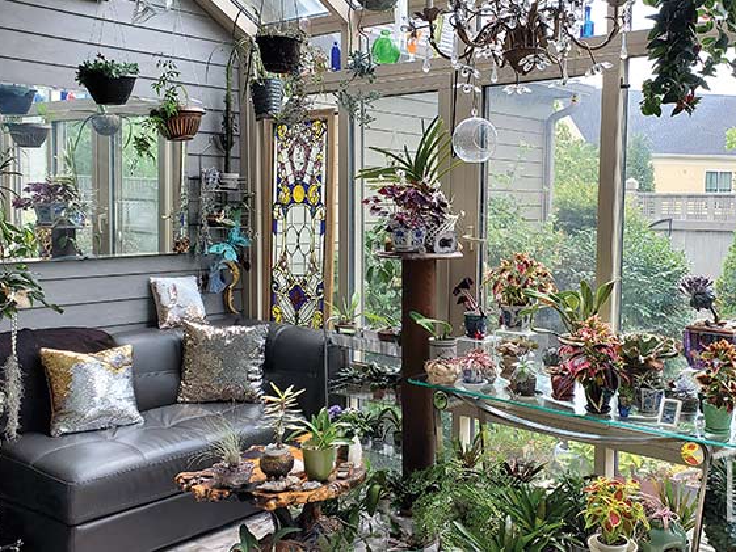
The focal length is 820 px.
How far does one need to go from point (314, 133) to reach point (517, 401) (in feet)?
7.83

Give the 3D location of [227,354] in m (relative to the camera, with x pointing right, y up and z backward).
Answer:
(-0.75, -0.42, -4.45)

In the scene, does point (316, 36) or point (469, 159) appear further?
point (316, 36)

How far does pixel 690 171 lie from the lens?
130 inches

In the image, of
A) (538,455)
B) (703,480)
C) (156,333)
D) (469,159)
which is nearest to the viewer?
(703,480)

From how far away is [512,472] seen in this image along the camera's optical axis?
129 inches

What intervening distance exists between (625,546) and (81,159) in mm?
3333

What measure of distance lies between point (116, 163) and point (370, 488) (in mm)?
2387

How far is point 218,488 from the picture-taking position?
122 inches

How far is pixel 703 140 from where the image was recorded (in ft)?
10.7

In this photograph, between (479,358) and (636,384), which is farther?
(479,358)

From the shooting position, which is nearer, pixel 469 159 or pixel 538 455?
pixel 469 159

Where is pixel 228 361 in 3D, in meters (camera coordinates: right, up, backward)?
(-0.74, -0.46, -4.45)

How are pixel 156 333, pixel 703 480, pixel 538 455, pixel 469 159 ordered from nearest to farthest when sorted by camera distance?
1. pixel 703 480
2. pixel 469 159
3. pixel 538 455
4. pixel 156 333

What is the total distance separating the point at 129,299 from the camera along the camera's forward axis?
15.3ft

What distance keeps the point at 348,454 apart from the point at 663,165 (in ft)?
5.82

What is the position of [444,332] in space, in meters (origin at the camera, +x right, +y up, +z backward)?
(0.32, -0.23, -3.40)

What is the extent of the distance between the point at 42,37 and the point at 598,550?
11.7ft

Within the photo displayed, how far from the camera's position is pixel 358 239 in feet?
15.2

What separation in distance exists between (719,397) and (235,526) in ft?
8.10

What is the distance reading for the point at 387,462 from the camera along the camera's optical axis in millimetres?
4080

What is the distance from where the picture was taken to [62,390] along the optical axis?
3.88 m

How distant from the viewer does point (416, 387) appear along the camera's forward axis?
11.0 ft
